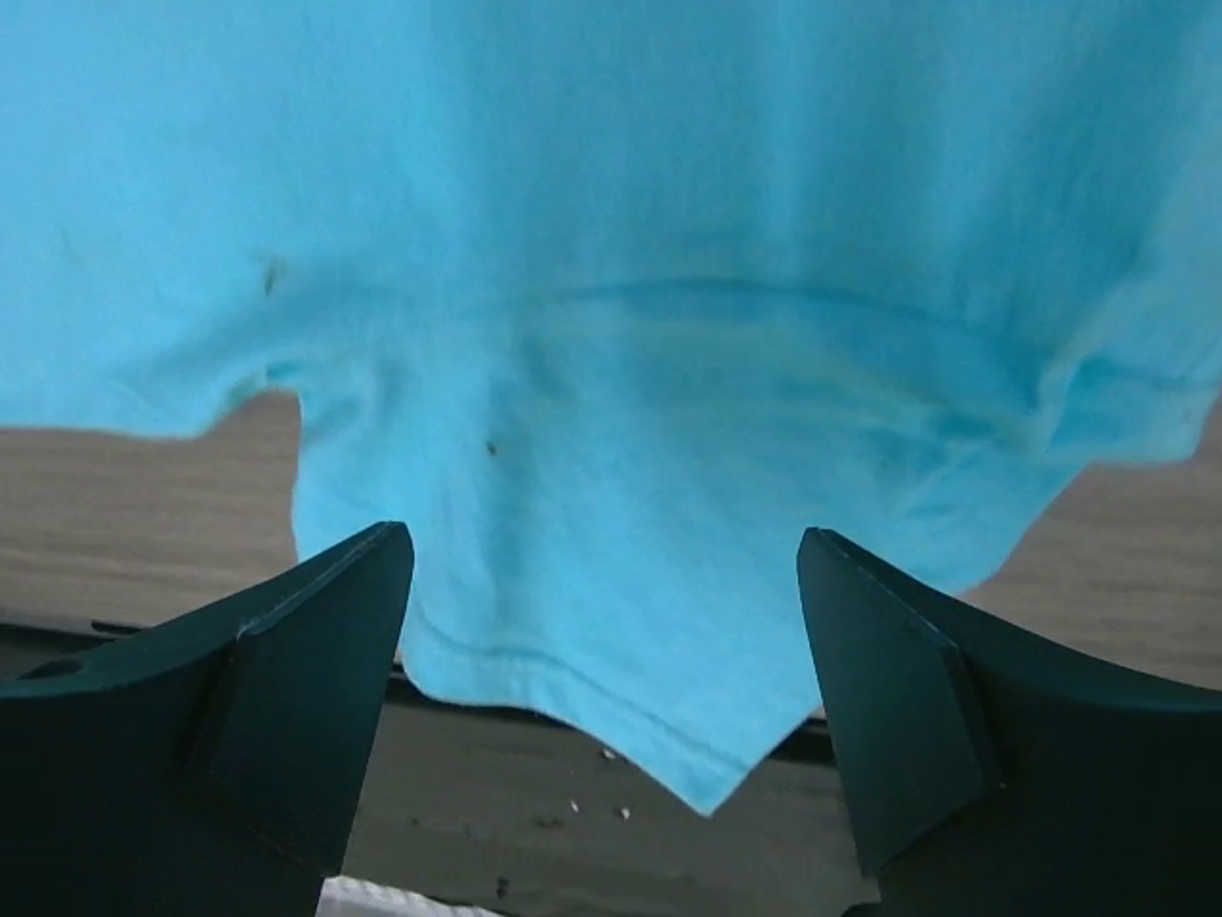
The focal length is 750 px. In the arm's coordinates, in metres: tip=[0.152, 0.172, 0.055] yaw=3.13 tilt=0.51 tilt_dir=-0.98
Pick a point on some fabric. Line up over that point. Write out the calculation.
Fabric: pixel (631, 291)
Going straight down, the gripper lands at: (653, 460)
Offset right in the picture ≈ -0.006 m
Offset up in the picture ≈ 0.042 m
Picture right, in the arm's axes = (cos(yaw), sin(yaw)) = (cos(3.13), sin(3.13)) = (-1.000, 0.012)
Picture up, in the arm's axes = (-sin(yaw), cos(yaw)) = (-0.012, -1.000)
Move = offset right · picture right + offset up · picture up = -0.006 · (-1.000, 0.012) + 0.042 · (-0.012, -1.000) = (0.005, -0.042) m
New position = tip + move = (0.152, 0.172) + (0.005, -0.042) = (0.157, 0.130) m
Length of the move = √(0.005² + (-0.042)²) = 0.042 m
Lined up already (within 0.02 m)? 0.042 ≥ 0.02, so no
